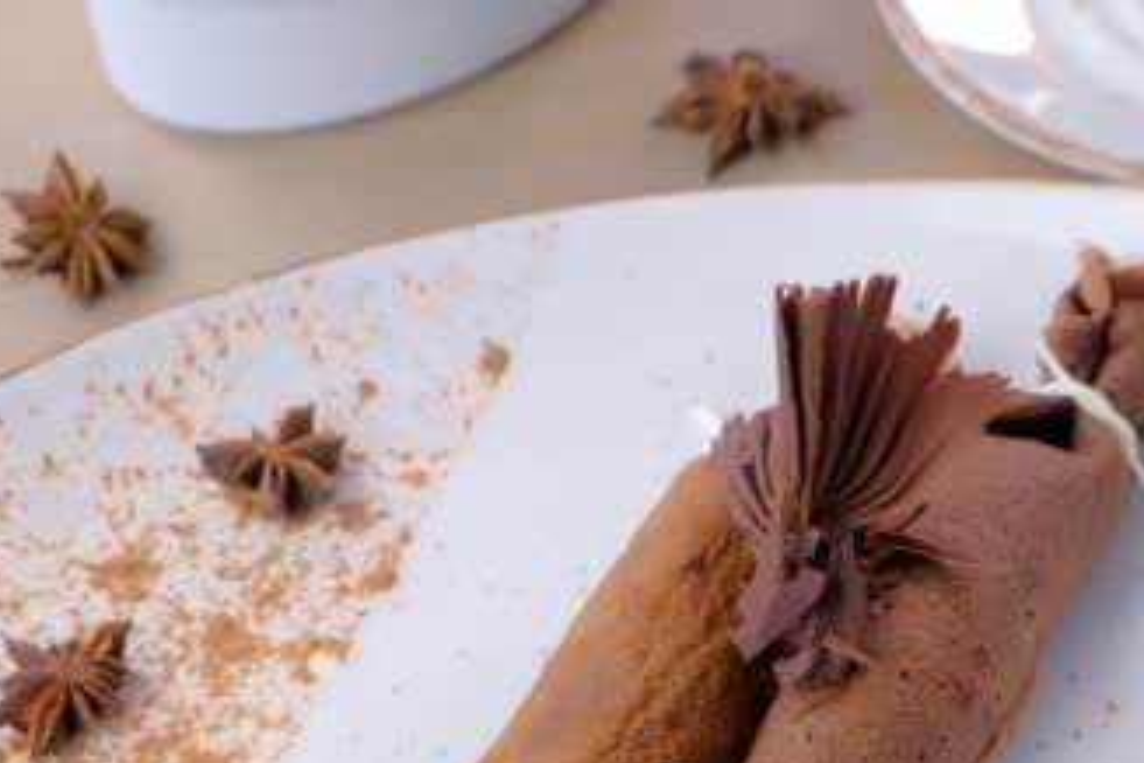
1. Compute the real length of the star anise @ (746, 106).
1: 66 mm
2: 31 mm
2
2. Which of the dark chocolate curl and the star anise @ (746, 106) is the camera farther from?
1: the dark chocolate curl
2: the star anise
2
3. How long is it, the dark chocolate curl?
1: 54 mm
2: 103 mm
1
